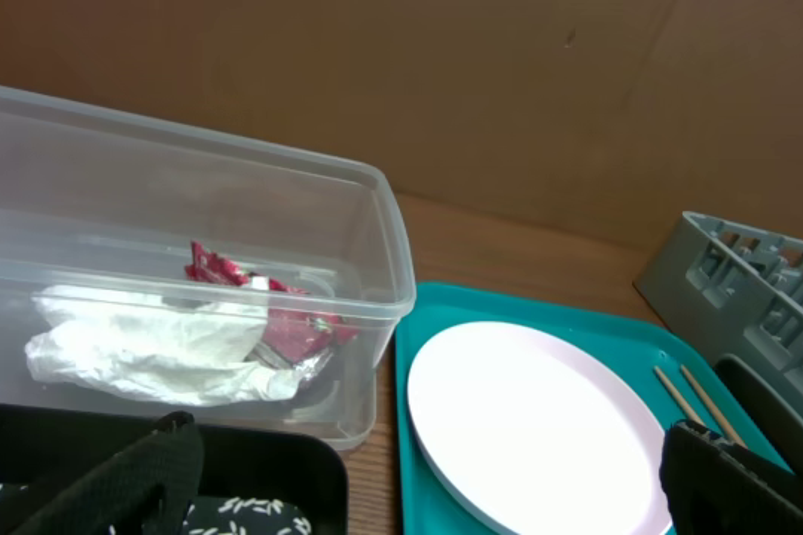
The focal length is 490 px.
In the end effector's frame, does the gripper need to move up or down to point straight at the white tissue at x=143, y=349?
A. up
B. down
B.

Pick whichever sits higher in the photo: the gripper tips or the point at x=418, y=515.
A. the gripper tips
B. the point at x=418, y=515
A.

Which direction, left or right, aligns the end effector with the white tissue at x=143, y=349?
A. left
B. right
A.

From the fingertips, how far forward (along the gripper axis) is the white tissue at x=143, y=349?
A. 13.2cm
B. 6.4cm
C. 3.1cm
A.

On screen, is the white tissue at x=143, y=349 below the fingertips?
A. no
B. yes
A.

